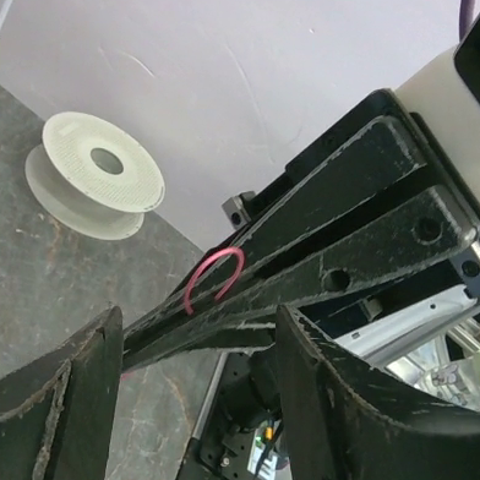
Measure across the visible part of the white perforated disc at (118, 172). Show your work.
True span ≈ 19.4 cm
Opposite edges: (47, 123), (159, 201)
Span in pixels = sqrt((159 - 47)^2 + (201 - 123)^2) = 136 px
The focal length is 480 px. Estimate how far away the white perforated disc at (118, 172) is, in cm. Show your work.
Depth = focal length * true span / span in pixels = 480 * 19.4 / 136 = 68.5 cm
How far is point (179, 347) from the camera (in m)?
0.17
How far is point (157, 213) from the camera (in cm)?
85.7
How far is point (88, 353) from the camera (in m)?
0.11
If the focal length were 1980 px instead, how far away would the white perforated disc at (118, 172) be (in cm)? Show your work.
Depth = focal length * true span / span in pixels = 1980 * 19.4 / 136 = 282.4 cm
